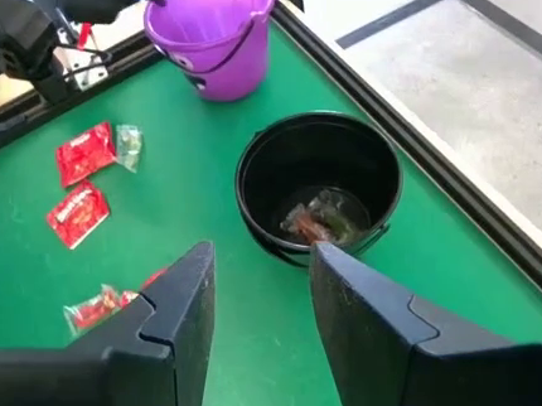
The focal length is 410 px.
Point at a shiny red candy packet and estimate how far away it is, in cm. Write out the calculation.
Position in the image: (86, 154)
Opposite edges: (60, 168), (113, 139)
Span in pixels = √((113 - 60)² + (168 - 139)²) = 60 px
Real span ≈ 8.9 cm
Depth = focal length · real span / span in pixels = 410 · 8.9 / 60 = 60.8 cm
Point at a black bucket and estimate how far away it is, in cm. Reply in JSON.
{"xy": [318, 153], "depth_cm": 44.2}
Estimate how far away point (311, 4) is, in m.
1.920
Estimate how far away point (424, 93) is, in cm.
151.4
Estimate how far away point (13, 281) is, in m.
0.523
